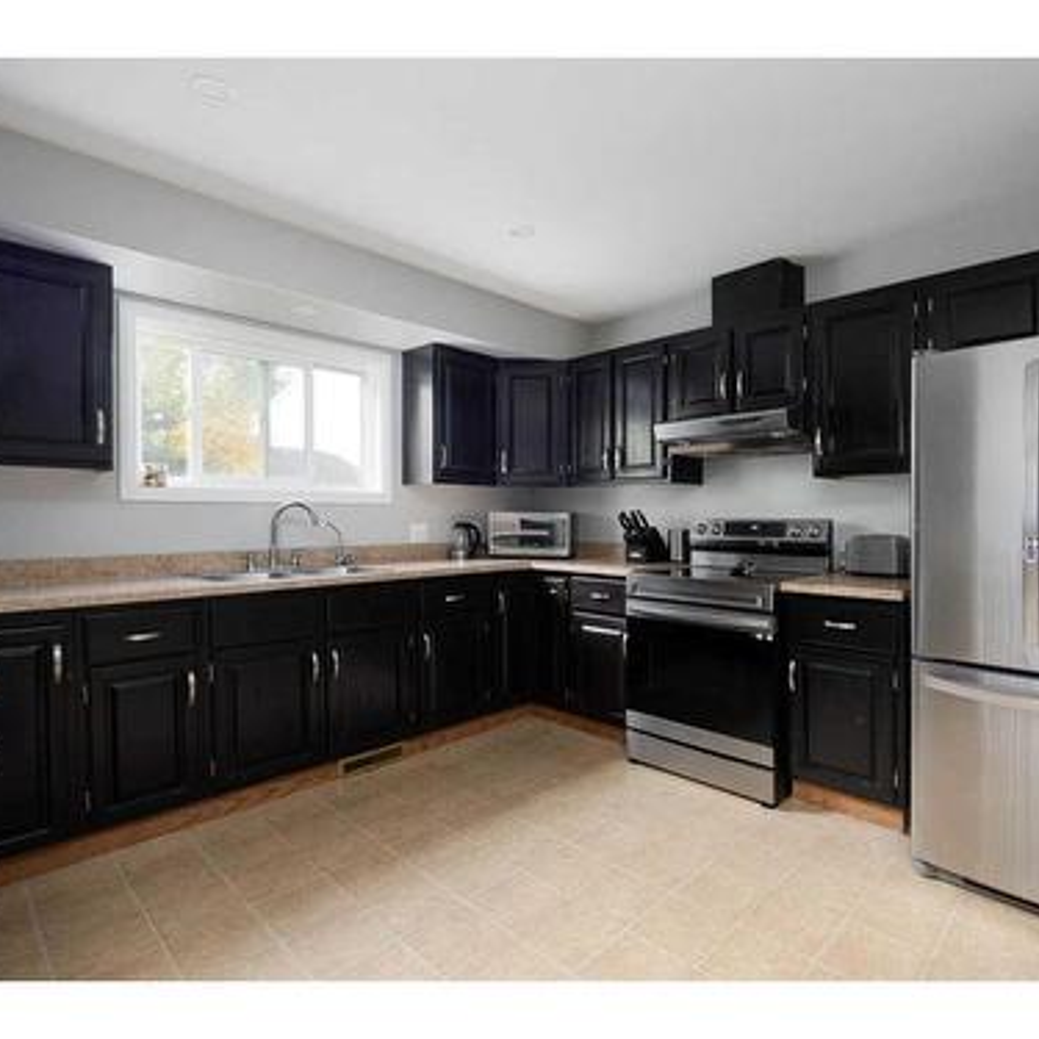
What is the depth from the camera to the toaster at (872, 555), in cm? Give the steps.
Opposite edges: (843, 555), (910, 555)
Actual size parallel to the image plane: about 30.3 cm
Size in pixels = 910 - 843 = 67 px
Focal length: about 620 px
Distance = focal length * actual size / size in pixels = 620 * 30.3 / 67 = 280.4 cm
